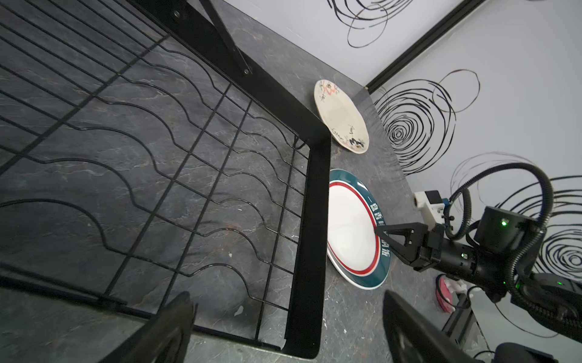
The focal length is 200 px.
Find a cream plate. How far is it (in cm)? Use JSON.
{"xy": [342, 118], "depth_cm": 52.9}
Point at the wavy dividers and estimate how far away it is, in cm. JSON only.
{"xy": [152, 158], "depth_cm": 20.8}
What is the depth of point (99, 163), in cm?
17.9
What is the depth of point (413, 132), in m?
0.711
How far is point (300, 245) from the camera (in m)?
0.255
